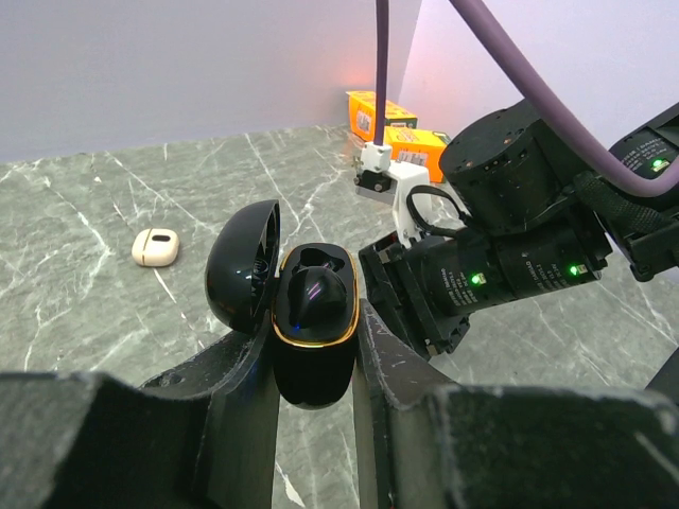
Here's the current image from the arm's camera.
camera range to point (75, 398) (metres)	0.03
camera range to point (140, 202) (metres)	0.54
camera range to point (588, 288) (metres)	0.54
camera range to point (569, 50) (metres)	0.64
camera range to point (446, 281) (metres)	0.29
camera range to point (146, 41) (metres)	0.60
